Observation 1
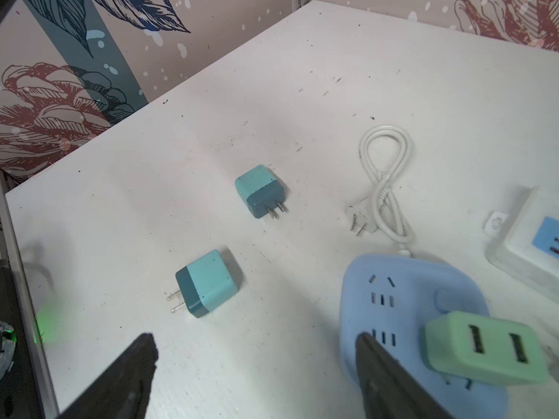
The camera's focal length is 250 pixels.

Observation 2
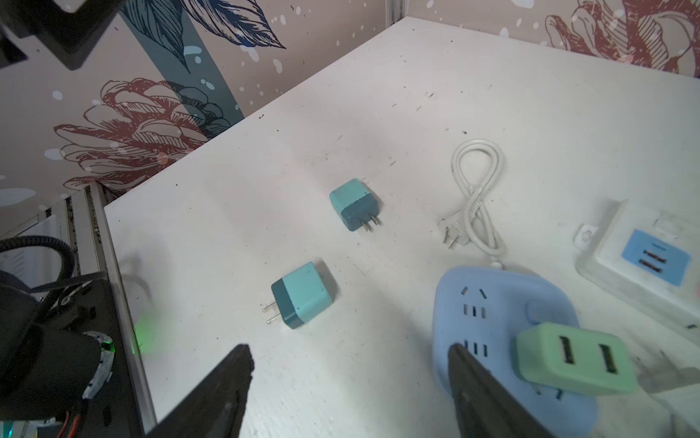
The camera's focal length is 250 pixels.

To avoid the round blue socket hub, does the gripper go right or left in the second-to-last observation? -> left
